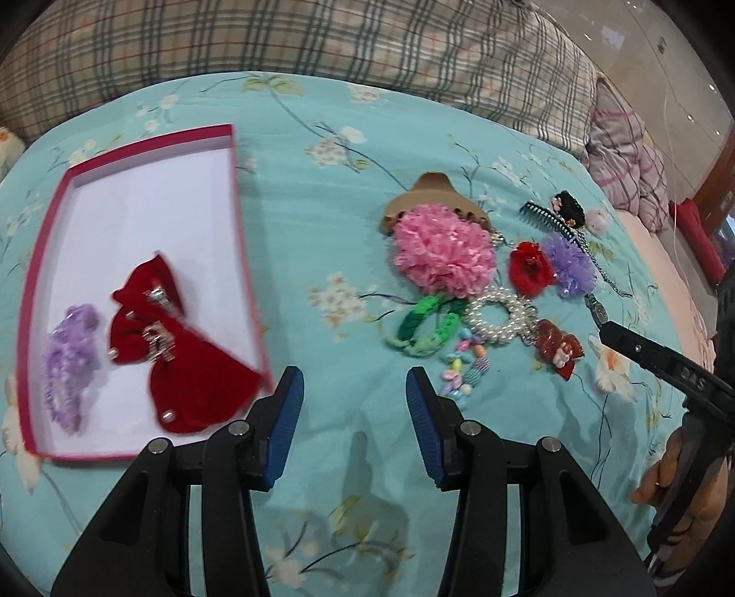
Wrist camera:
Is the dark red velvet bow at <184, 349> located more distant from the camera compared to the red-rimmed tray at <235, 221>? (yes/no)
No

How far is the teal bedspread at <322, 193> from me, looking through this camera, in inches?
It's 10.2 in away.

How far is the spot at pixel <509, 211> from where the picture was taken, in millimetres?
About 299 mm from the camera.

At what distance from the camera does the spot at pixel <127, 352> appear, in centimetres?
It's about 14.3 cm away.

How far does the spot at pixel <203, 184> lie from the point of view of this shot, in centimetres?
22.3 cm.

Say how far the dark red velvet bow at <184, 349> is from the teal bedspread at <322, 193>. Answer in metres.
The distance is about 0.187 m.

